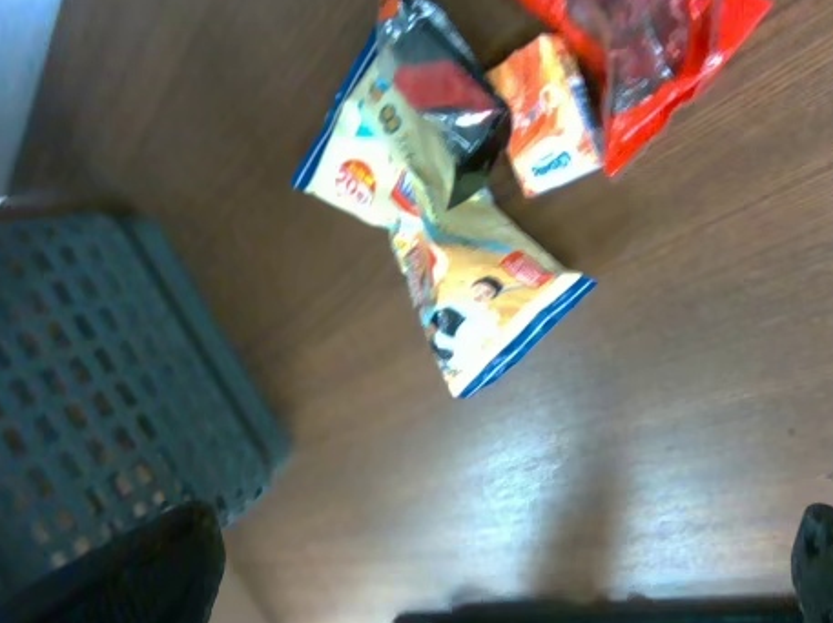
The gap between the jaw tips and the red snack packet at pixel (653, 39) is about 0.243 m.
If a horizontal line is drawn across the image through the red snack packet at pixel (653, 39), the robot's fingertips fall below it.
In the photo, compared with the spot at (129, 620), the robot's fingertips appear higher.
